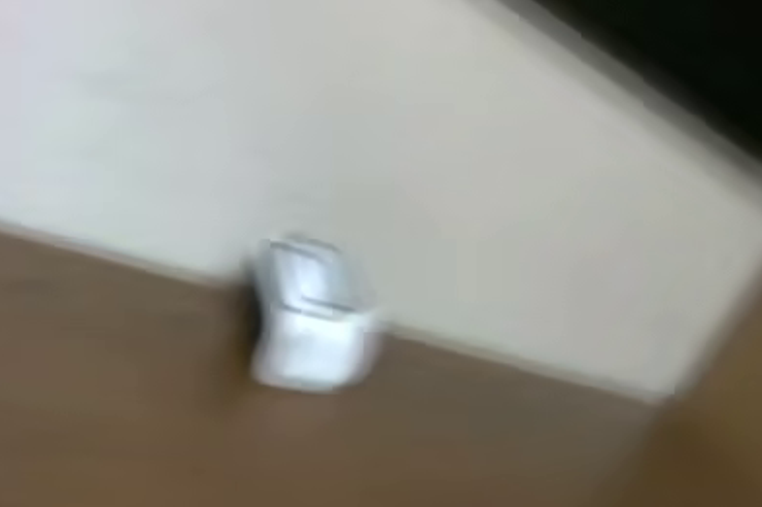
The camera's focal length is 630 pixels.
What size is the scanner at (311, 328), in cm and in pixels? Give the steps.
True size ≈ 13.4 cm
Opposite edges: (311, 239), (311, 391)
Size in pixels = 391 − 239 = 152 px
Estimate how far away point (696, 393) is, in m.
1.00
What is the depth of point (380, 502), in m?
0.44
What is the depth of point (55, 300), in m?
0.47
